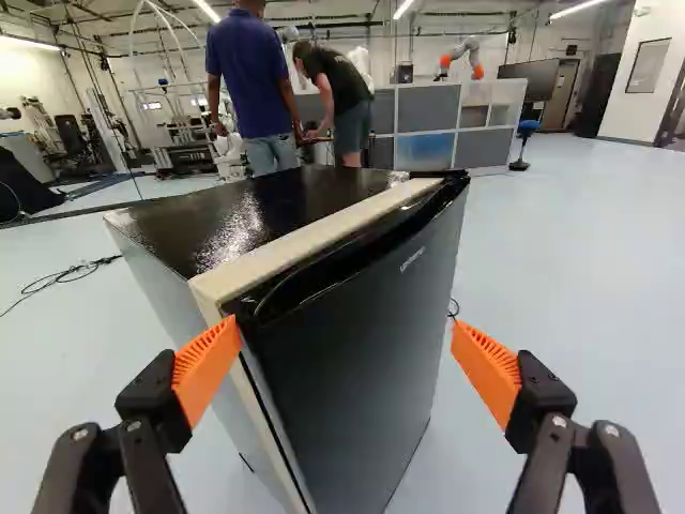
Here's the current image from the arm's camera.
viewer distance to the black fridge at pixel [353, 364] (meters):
0.3
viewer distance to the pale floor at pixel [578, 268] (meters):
1.6
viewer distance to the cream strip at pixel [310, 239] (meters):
0.3
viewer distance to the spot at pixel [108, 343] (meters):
1.2
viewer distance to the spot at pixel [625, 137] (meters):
5.4
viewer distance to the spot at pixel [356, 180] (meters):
0.5
